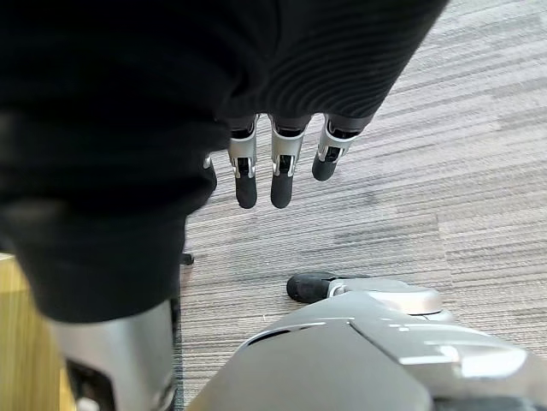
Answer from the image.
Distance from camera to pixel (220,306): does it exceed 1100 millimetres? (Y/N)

N.

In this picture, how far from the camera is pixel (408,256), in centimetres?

45.3 centimetres.

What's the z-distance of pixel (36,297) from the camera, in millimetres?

49 millimetres.

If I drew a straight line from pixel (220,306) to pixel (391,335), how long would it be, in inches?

20.1 inches.

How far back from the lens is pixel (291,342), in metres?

0.077 metres.

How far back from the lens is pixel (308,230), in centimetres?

51.5 centimetres.

